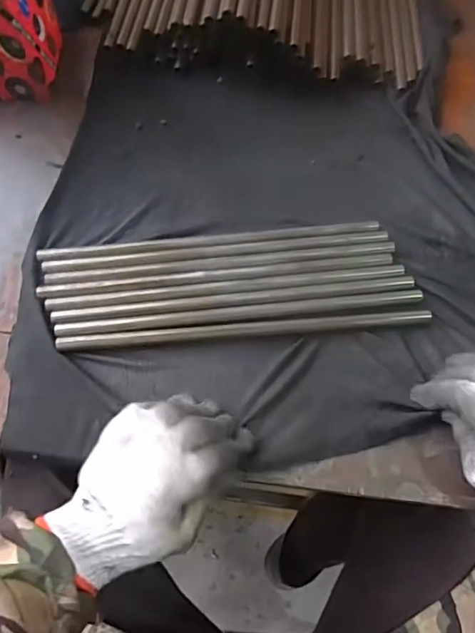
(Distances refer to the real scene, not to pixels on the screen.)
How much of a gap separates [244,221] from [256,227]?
1.5 centimetres

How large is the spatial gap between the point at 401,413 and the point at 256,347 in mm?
141

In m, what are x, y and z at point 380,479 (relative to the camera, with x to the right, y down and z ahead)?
(0.119, 0.135, 0.379)

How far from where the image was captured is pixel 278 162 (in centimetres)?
53.2

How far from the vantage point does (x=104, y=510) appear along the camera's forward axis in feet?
1.049

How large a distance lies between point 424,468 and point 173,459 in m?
0.213

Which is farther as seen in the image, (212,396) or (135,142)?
(135,142)

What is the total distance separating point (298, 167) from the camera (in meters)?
0.528

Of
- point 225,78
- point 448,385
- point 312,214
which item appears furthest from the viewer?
point 225,78

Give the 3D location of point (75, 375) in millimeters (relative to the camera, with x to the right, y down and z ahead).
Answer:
(-146, 53, 410)

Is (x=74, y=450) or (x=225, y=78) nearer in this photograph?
(x=74, y=450)

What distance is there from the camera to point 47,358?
417 millimetres

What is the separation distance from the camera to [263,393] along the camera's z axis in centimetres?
40.9

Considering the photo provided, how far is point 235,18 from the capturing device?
500mm

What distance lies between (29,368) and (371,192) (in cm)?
39.5

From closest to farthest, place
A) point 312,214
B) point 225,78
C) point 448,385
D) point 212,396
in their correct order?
point 448,385
point 212,396
point 312,214
point 225,78

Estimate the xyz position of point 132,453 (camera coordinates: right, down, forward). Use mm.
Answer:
(-76, 98, 328)

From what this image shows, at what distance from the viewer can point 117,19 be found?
1.891 ft

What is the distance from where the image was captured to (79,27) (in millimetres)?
620

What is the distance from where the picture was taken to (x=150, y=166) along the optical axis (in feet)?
1.731

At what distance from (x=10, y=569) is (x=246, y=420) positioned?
0.199 m

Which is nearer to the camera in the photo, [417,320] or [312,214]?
[417,320]

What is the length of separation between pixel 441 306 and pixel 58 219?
0.407 metres
